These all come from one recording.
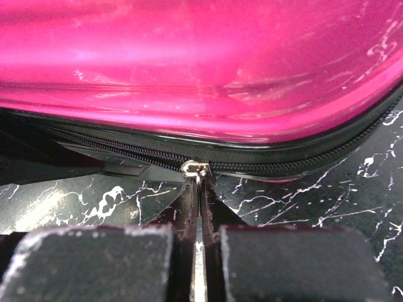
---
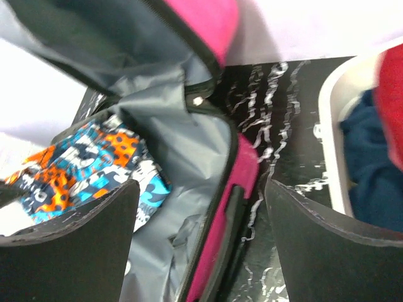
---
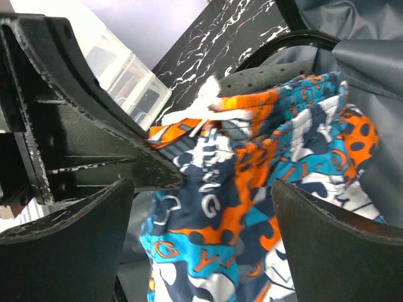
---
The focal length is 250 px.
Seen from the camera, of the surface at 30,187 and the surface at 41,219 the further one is the surface at 30,187.
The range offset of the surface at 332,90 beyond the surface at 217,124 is 53 mm.
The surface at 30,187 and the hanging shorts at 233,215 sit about 127 mm from each other.
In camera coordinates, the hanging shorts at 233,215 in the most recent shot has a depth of 179 mm.
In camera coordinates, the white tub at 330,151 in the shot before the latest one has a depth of 296 mm.
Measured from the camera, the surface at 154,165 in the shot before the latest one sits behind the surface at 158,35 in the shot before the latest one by 77 mm.
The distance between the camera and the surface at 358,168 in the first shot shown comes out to 214 mm.
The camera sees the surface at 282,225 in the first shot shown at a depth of 224 mm.
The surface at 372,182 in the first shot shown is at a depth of 209 mm.
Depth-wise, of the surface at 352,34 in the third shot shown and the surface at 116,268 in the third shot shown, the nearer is the surface at 116,268 in the third shot shown.
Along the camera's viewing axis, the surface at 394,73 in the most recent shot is 248 mm out.
